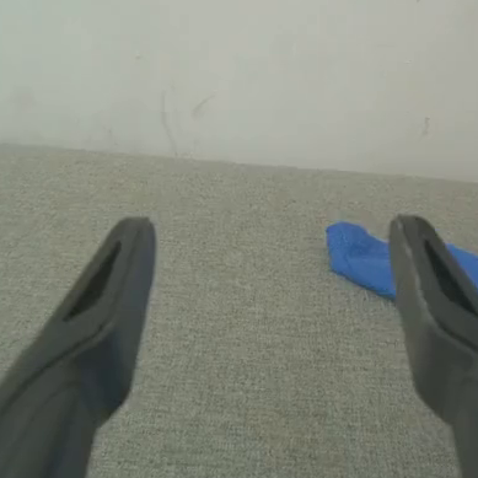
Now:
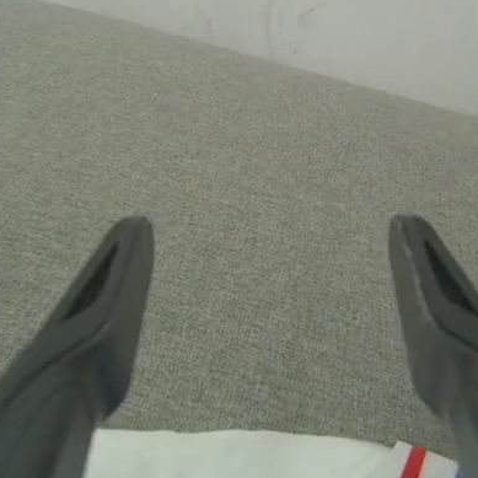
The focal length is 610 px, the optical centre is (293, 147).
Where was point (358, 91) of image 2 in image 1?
[250, 171]
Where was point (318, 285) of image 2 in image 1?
[217, 360]
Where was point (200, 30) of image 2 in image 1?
[104, 138]
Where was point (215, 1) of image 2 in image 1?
[113, 110]
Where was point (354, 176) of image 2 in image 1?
[247, 252]
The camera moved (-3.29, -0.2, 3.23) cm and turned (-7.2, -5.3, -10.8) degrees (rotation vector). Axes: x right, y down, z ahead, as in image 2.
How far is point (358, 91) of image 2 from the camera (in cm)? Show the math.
Match in image 1: (250, 171)
Lens distortion: small
Corrected for the turn = (250, 171) rotated by (7.2, 5.3, 10.8) degrees = (310, 91)
Parallax in x = 310 - 358 = -48 px
Pixels from centre = 310 - 293 = 17 px
Depth = (focal length · move right - pixels from centre · move ahead) / parallax = (610 · (-3.29) - 17 · 3.23) / (-48) = (-2006.9 - 54.91) / (-48) = -2061.81 / (-48) = 43.0 cm
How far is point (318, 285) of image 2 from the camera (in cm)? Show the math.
Match in image 1: (217, 360)
Lens distortion: small
Corrected for the turn = (217, 360) rotated by (7.2, 5.3, 10.8) degrees = (245, 264)
Parallax in x = 245 - 318 = -73 px
Pixels from centre = 245 - 293 = -48 px
Depth = (focal length · move right - pixels from centre · move ahead) / parallax = (610 · (-3.29) - (-48) · 3.23) / (-73) = (-2006.9 - (-155.04)) / (-73) = -1851.86 / (-73) = 25.4 cm
